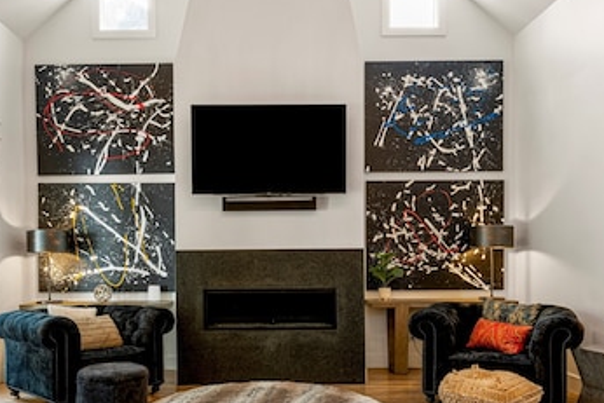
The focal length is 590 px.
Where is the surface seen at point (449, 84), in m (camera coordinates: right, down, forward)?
(1.51, -1.18, 6.33)

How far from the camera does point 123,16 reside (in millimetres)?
6240

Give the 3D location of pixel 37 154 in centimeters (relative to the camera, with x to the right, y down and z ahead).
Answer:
(-277, -48, 604)

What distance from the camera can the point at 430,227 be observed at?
6.16 metres

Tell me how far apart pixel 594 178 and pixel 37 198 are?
17.2 ft

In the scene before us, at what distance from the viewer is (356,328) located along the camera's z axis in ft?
17.8

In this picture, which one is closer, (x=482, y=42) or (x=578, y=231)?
(x=578, y=231)

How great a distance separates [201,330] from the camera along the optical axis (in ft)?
17.6

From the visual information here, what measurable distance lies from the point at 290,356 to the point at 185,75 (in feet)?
9.35

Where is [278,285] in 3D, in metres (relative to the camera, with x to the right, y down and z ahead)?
(-0.23, 0.80, 5.48)

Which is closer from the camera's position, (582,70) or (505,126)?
(582,70)

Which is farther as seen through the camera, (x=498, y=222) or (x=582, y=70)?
(x=498, y=222)

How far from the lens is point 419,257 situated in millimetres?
6127

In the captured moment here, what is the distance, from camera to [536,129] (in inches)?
234

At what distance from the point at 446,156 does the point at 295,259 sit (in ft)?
6.53

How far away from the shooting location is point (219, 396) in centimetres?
302

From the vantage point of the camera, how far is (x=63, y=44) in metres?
6.14

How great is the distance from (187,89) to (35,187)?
6.36 feet

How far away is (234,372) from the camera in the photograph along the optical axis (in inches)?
209

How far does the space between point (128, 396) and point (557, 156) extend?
427 cm

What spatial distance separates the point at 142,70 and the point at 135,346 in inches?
115
